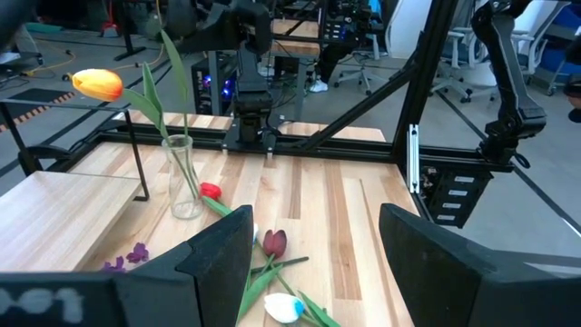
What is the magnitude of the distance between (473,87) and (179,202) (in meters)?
3.91

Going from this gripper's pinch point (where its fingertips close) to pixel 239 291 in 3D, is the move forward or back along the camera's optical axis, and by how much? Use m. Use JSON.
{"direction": "back", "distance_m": 0.023}

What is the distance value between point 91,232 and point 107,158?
287 mm

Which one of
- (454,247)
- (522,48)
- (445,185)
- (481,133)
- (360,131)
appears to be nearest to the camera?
(454,247)

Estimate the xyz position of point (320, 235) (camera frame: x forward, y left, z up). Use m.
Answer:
(0.504, -0.047, -0.119)

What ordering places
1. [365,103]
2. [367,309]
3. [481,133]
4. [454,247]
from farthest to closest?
[481,133] > [365,103] > [367,309] > [454,247]

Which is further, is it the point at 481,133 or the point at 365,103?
the point at 481,133

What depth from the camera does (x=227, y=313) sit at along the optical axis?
0.08 m

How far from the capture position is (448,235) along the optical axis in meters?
0.08

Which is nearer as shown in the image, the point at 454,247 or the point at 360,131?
the point at 454,247

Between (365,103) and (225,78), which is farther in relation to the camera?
(225,78)

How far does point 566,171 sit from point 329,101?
6.962 ft

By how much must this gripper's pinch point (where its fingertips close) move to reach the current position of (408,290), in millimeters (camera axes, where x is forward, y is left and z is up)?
(-24, -24, -17)

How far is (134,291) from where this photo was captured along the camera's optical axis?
0.126 ft

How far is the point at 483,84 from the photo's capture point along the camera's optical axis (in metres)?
3.43

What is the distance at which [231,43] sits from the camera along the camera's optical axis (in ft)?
1.35

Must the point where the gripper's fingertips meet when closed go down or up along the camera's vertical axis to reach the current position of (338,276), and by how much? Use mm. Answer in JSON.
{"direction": "down", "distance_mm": 146}

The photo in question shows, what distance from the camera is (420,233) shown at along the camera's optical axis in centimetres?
7.8

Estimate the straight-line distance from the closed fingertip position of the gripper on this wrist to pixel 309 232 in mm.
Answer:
410

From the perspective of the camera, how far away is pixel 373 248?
0.49 m

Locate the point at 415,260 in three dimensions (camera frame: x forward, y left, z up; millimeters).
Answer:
(81, -34, -26)

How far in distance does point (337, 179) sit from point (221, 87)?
63.29 inches

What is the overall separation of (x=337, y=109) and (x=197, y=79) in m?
1.36

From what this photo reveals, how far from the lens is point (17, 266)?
14.27 inches

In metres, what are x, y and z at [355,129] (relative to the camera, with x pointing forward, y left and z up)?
(0.835, -0.179, 0.104)

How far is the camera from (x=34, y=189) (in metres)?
0.49

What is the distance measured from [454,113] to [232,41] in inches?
127.96
